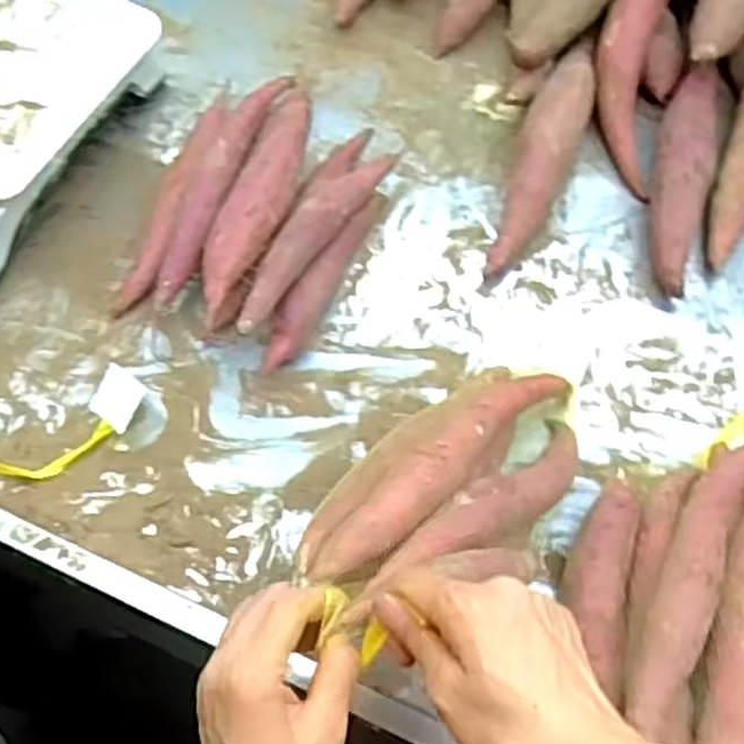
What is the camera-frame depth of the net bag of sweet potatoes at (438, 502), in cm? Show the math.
Edges: (298, 555), (572, 389)
Real span across the view ≈ 20.3 cm
Apparent span = √((572 - 298)² + (555 - 389)²) = 320 px
Focal length ≈ 890 px
Distance = focal length × real span / apparent span = 890 × 20.3 / 320 = 56.5 cm
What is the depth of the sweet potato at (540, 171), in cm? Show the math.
Edges: (587, 37), (498, 277)
Real span across the view ≈ 21.2 cm
Apparent span = √((587 - 498)² + (277 - 37)²) = 256 px
Distance = focal length × real span / apparent span = 890 × 21.2 / 256 = 73.7 cm
